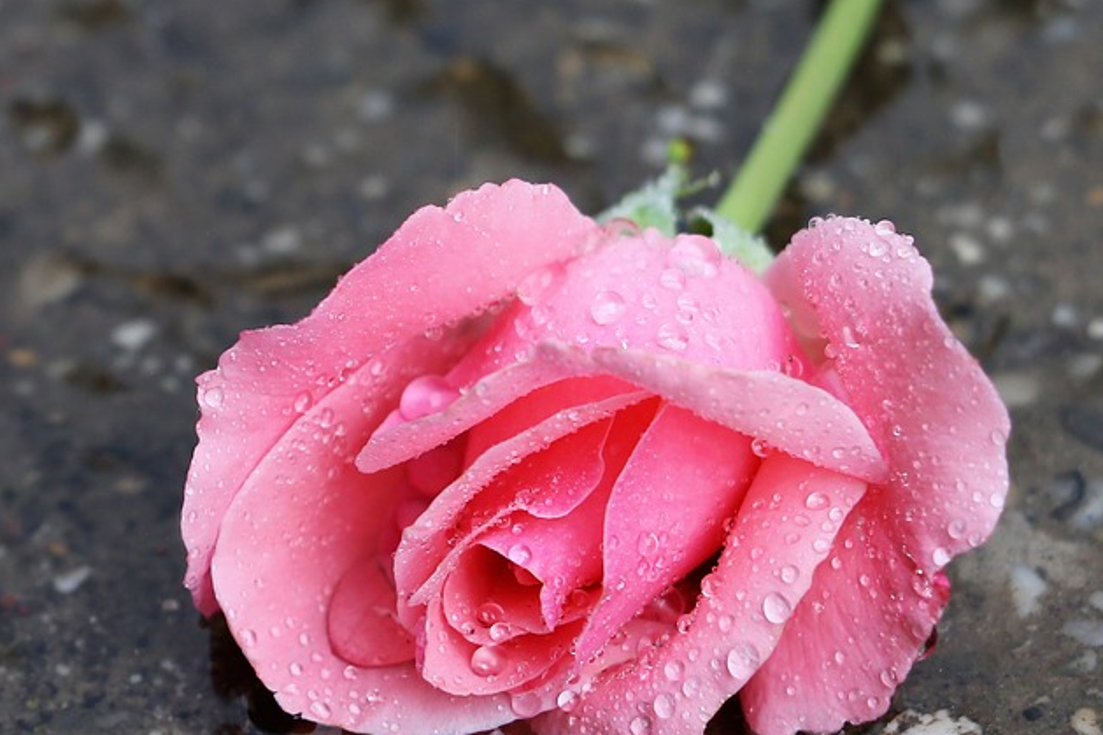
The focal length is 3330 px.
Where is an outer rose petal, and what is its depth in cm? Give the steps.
Position in the image: (360, 335)
Edge pixels: (185, 488), (558, 192)
Apparent span = √((558 − 185)² + (488 − 192)²) = 476 px
Actual span ≈ 4.1 cm
Distance = focal length × actual span / apparent span = 3330 × 4.1 / 476 = 28.7 cm
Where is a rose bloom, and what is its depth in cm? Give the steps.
Position in the image: (595, 481)
Edge pixels: (185, 514), (1000, 453)
Apparent span = √((1000 − 185)² + (514 − 453)²) = 817 px
Actual span ≈ 7.0 cm
Distance = focal length × actual span / apparent span = 3330 × 7.0 / 817 = 28.5 cm
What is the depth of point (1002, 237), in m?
0.374
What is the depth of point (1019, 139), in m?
0.388
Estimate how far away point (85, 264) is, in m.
0.388
